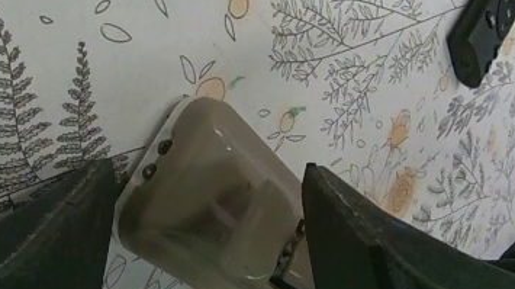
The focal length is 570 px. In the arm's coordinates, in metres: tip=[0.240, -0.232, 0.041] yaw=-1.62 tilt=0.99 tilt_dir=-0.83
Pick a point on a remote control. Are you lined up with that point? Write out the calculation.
Remote control: at (488, 18)
Where the gripper would land if lowered vertically: (195, 171)
Offset right in the image ≈ 0.205 m
Offset up in the image ≈ 0.028 m
Image right, in the arm's axes = (cos(yaw), sin(yaw)) = (cos(-1.62), sin(-1.62)) = (-0.049, -0.999)
Image up, in the arm's axes = (-sin(yaw), cos(yaw)) = (0.999, -0.049)
Move = offset right · image right + offset up · image up = 0.205 · (-0.049, -0.999) + 0.028 · (0.999, -0.049) = (0.018, -0.206) m
Goal = tip + move = (0.240, -0.232) + (0.018, -0.206) = (0.258, -0.438) m
Distance to move = √(0.018² + (-0.206)²) = 0.207 m
Lined up (within 0.02 m)? 0.207 ≥ 0.02, so no
